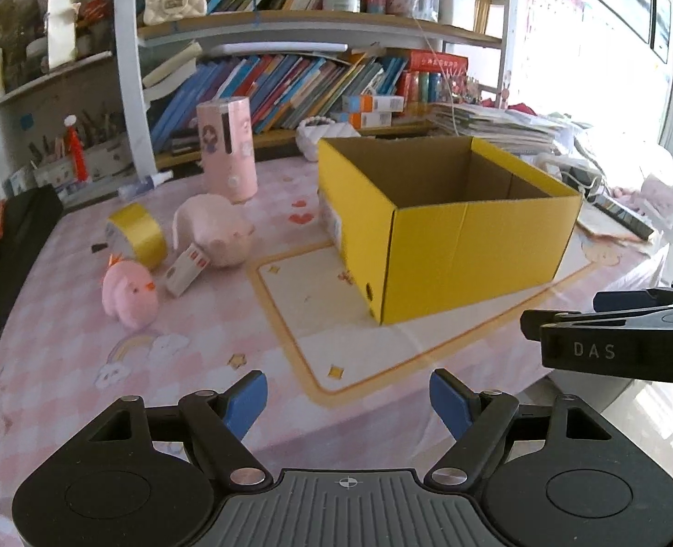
Question: Judge whether the yellow tape roll at (136,235) lies more than 200 millimetres away from the camera. (yes/no)
Answer: yes

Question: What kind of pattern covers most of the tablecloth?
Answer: Pink and white checks

Question: the depth at the small white-and-red carton at (187,269)?
Answer: 339 millimetres

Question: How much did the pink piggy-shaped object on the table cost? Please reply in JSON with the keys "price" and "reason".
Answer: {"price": null, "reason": "The photo doesn't show what it cost, so I can't tell."}

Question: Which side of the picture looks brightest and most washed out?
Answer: The upper right

